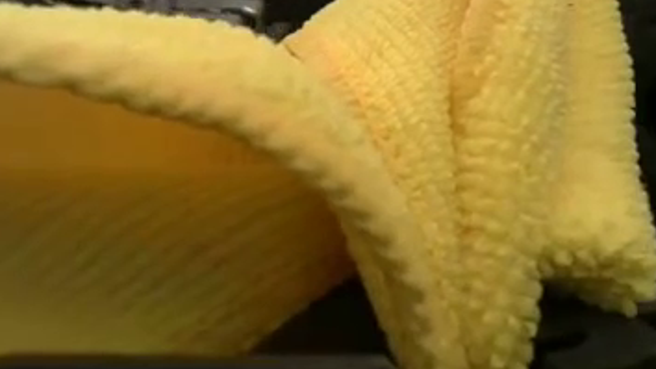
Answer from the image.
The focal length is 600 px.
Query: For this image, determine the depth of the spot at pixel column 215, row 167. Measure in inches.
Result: 3.5 in
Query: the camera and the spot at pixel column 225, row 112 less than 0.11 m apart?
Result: Yes
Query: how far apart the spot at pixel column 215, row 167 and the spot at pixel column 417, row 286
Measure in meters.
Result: 0.036 m
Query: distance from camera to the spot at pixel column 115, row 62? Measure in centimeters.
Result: 6.4 cm
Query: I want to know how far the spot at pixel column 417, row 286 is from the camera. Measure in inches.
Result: 2.7 in
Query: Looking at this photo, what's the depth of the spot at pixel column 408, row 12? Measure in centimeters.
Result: 9.9 cm
